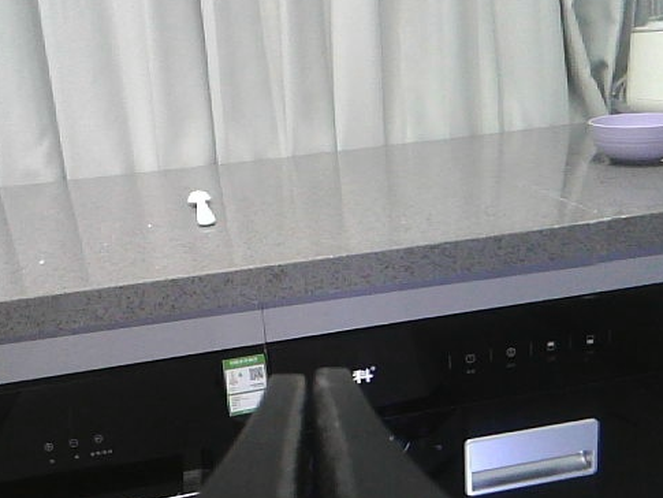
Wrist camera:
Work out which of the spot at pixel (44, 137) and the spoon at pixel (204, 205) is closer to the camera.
The spoon at pixel (204, 205)
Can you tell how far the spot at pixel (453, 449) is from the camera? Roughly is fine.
Roughly 31 in
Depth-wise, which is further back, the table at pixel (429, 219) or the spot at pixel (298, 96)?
The spot at pixel (298, 96)
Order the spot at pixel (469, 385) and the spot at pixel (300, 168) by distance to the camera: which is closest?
The spot at pixel (469, 385)
